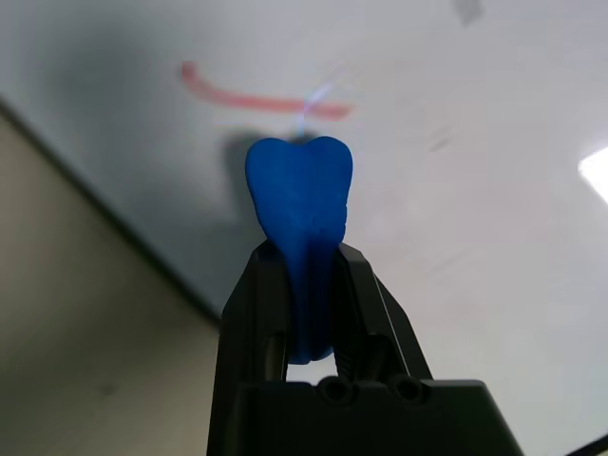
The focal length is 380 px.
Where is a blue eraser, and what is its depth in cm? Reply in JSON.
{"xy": [298, 182], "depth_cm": 11.3}
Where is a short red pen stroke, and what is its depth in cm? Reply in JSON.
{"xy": [328, 111], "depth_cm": 12.9}
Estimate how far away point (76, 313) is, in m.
0.148
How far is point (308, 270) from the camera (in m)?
0.113
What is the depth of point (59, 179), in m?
0.139
